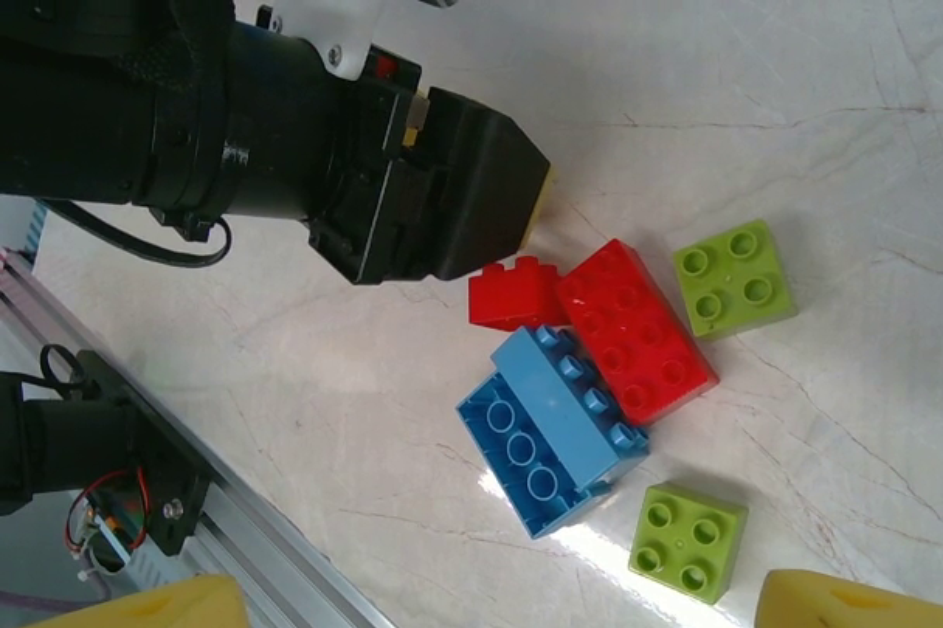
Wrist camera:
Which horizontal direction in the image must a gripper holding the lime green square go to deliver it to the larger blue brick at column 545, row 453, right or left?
Left
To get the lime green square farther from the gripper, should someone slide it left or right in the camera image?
Right
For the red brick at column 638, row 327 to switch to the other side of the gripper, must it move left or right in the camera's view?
Left
